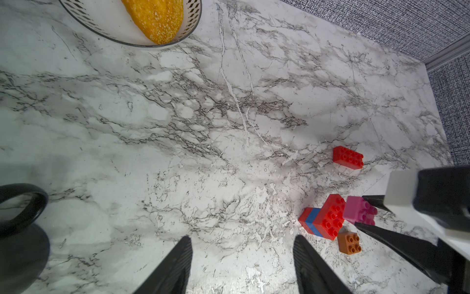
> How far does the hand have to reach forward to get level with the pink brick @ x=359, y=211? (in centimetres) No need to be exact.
I'd say 8 centimetres.
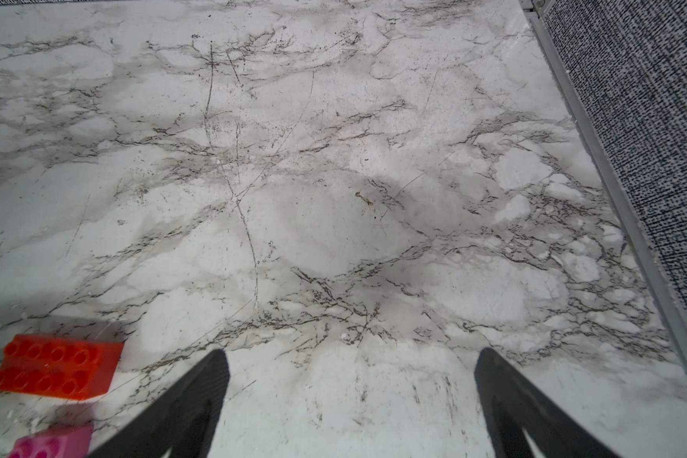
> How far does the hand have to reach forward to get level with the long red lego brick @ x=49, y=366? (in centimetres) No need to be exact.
I'd say 5 centimetres.
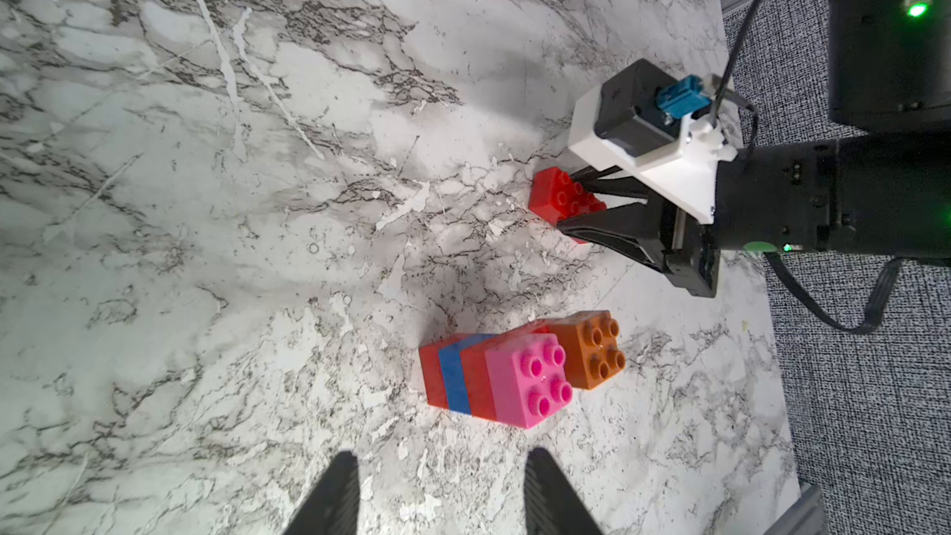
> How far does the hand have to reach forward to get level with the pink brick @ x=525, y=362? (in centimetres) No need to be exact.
I'd say 7 centimetres.
